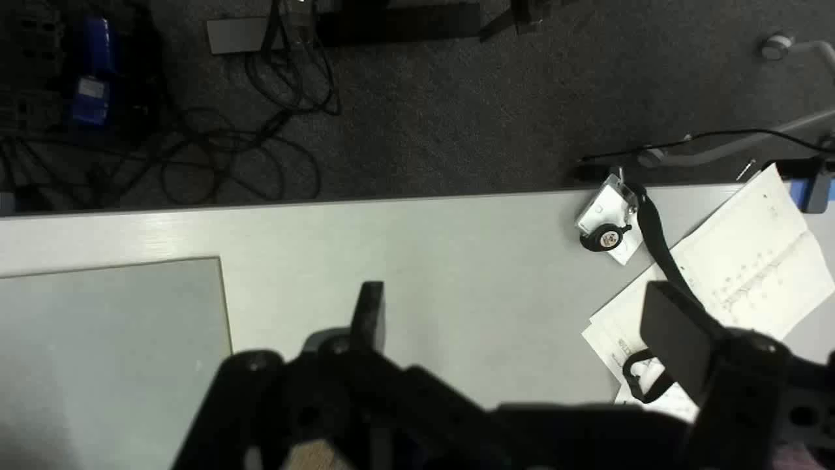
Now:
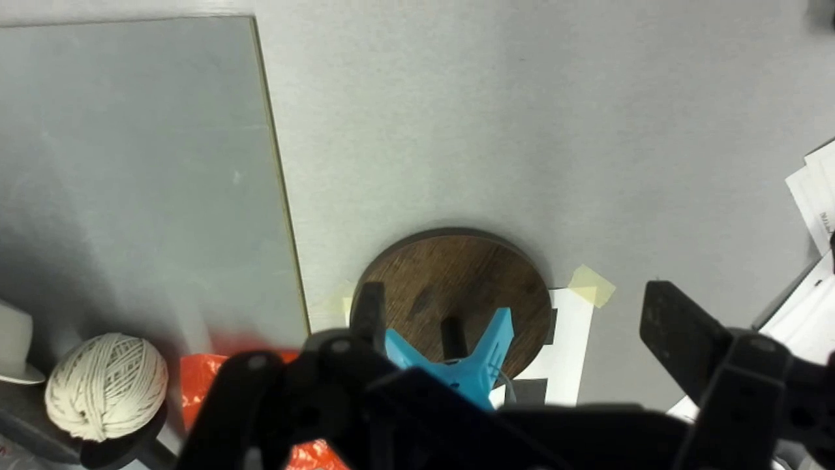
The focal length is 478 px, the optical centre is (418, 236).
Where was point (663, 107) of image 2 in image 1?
[493, 294]
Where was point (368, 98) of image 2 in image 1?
[298, 303]
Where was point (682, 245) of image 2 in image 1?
[527, 384]
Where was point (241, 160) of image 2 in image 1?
[203, 352]
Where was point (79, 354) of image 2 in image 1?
out of view
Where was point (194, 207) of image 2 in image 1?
[162, 391]
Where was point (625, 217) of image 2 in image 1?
[484, 368]
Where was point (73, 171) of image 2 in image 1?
[67, 372]
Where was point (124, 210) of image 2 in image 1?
[104, 399]
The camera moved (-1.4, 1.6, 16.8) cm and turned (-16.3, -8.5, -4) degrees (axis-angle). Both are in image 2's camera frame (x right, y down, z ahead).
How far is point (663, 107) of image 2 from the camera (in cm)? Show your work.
Same point in image 1: (493, 294)
Lens distortion: small
Without the rotation = (493, 294) rotated by (16.3, 8.5, 4) degrees = (569, 164)
Shift in x = 569 - 663 = -94 px
Pixels from centre = 569 - 418 = 151 px
Depth = (focal length × move right - pixels from centre × move ahead) / shift = (478 × (-1.4) - 151 × 16.8) / (-94) = (-669.2 - 2536.8) / (-94) = -3206 / (-94) = 34.1 cm
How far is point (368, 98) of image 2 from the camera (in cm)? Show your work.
Same point in image 1: (298, 303)
Lens distortion: small
Without the rotation = (298, 303) rotated by (16.3, 8.5, 4) degrees = (372, 160)
Shift in y = 160 - 98 = 62 px
Pixels from centre = 160 - 236 = -76 px
Depth = (focal length × move down - pixels from centre × move ahead) / shift = (478 × 1.6 - (-76) × 16.8) / 62 = (764.8 - (-1276.8)) / 62 = 2041.6 / 62 = 32.9 cm
